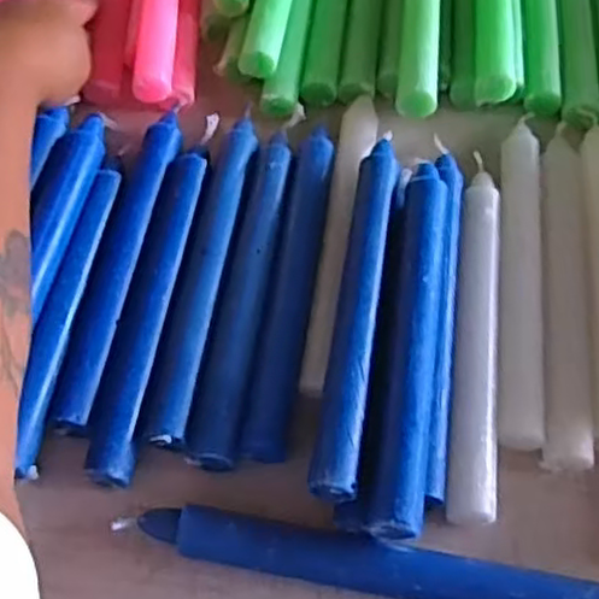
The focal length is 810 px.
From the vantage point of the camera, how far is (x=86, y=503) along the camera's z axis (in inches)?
14.87

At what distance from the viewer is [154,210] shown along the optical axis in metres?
0.447

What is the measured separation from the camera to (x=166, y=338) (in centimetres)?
40.5

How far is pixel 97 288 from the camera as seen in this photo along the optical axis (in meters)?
0.415

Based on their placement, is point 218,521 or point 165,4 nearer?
point 218,521

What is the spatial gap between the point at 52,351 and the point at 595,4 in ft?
1.385

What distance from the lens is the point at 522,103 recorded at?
1.665 ft

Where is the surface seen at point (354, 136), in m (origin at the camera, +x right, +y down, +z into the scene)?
(0.032, -0.097, 0.480)

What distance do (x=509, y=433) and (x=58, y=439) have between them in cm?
21.6

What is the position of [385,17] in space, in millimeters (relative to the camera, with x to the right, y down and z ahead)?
(56, -188, 535)

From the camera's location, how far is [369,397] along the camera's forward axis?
1.238ft

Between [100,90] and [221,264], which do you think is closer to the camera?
[221,264]

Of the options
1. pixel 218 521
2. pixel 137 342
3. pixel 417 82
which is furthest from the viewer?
pixel 417 82

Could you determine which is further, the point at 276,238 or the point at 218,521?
the point at 276,238

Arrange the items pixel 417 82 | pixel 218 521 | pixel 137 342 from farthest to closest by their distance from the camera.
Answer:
1. pixel 417 82
2. pixel 137 342
3. pixel 218 521

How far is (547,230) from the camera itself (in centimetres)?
45.4

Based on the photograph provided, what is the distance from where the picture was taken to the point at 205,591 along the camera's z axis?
1.202 feet

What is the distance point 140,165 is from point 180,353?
127 mm

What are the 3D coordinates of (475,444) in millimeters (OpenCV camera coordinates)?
(82, 67, 388)

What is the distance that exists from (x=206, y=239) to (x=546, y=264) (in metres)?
0.183

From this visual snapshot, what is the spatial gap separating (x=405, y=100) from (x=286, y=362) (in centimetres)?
17.6

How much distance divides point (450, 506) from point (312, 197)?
0.182 meters

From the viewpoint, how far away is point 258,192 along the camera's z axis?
17.89 inches
